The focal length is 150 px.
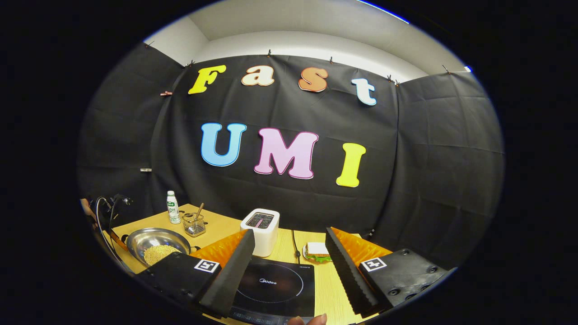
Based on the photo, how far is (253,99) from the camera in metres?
0.859

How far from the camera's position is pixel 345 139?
2.879 ft

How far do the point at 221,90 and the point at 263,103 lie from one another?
36.4cm

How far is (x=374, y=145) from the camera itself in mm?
870

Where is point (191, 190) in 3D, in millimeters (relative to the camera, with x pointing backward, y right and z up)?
(-845, -684, -197)

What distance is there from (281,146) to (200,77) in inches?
39.12

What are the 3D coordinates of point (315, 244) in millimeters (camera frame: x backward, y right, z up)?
(-545, 115, -389)

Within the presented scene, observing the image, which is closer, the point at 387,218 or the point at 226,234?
the point at 226,234

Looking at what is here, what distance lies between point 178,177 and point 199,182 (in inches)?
8.06

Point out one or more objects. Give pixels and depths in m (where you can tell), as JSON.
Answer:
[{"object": "cooktop", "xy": [275, 282]}, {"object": "sandwich", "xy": [316, 252], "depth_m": 0.478}, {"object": "pot", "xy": [156, 241]}]

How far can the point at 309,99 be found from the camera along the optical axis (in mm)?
880

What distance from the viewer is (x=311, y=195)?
0.883 m

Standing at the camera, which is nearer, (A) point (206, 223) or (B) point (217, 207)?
(A) point (206, 223)

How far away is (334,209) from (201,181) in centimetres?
91.8

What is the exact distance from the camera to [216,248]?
0.293ft

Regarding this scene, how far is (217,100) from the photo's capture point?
2.743ft

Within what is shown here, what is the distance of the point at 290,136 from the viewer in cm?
87.9
